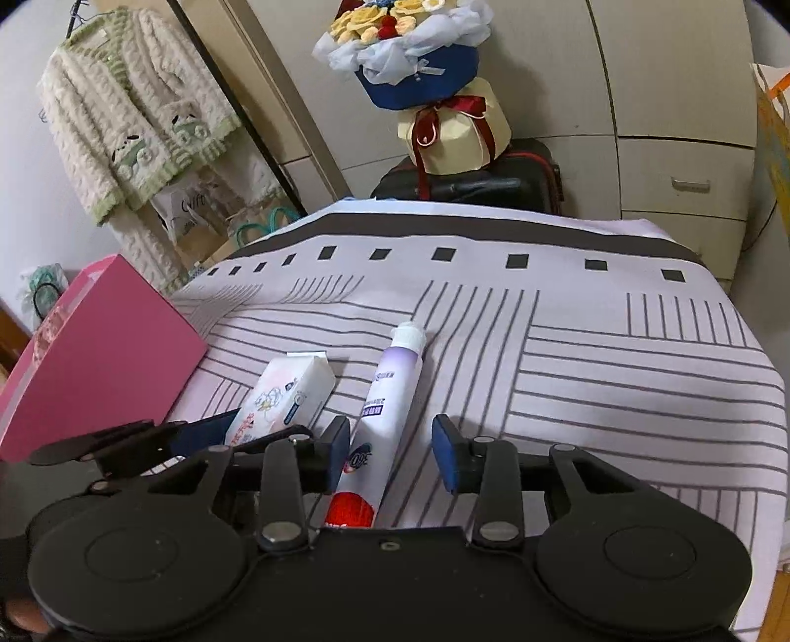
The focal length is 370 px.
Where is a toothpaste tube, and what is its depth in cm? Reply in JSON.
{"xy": [355, 504], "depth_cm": 13.2}
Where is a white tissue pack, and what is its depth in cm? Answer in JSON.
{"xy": [295, 386], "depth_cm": 18.0}
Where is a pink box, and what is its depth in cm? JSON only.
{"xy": [122, 357], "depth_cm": 21.7}
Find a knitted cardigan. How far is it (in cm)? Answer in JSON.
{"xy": [136, 107], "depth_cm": 68.9}
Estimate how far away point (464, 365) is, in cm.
18.6
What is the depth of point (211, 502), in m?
0.061
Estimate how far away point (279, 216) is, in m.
1.158
